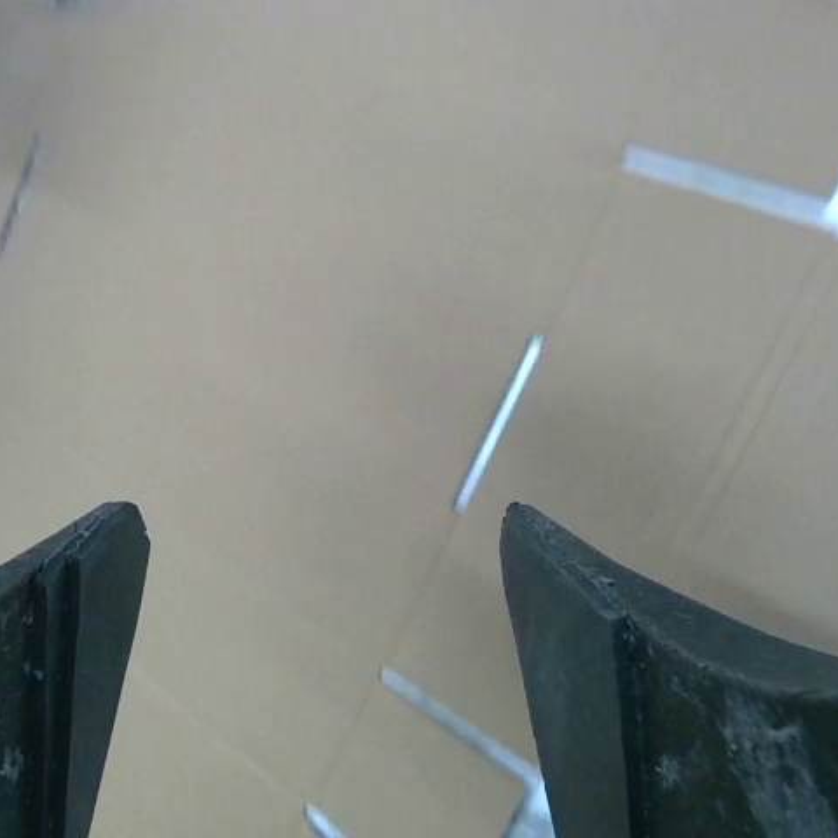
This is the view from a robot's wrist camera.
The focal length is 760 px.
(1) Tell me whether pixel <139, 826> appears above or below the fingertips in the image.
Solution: below
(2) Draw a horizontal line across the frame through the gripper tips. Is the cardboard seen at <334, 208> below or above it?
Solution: above
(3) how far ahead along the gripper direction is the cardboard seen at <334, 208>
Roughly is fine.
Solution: 16 cm
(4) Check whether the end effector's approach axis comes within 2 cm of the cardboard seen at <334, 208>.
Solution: no
